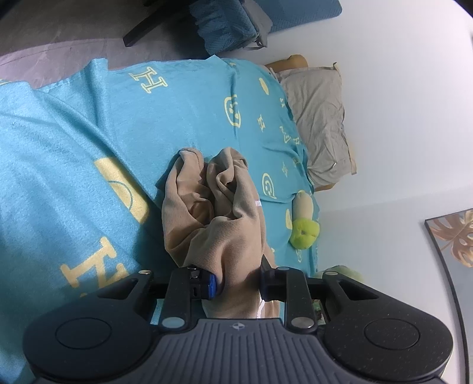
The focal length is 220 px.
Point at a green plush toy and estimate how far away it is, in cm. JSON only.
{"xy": [306, 229], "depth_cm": 67.4}
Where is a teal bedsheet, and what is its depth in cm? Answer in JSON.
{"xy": [91, 144], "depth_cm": 13.7}
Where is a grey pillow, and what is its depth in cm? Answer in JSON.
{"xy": [312, 89], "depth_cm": 92.5}
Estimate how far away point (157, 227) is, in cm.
18.9
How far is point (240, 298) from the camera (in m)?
0.126
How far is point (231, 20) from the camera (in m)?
0.674
